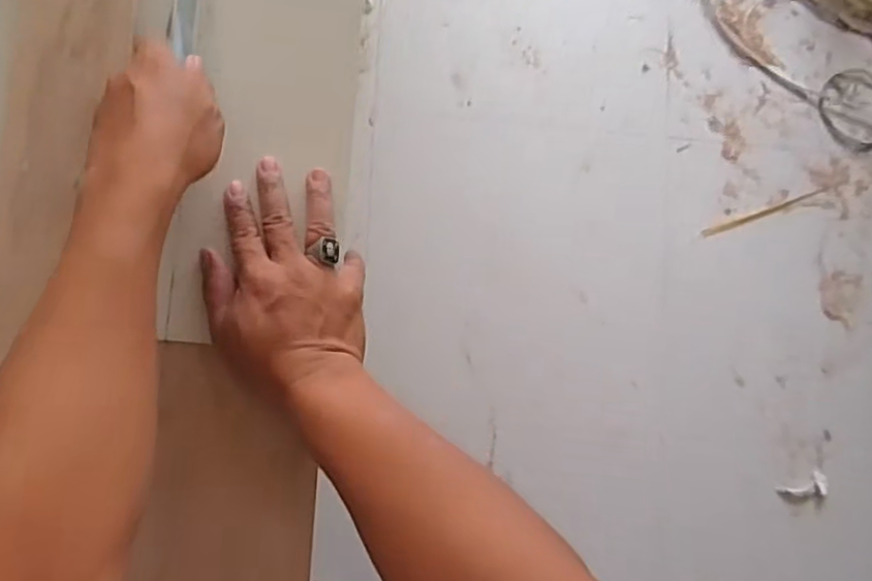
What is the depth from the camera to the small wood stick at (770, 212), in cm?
138.7
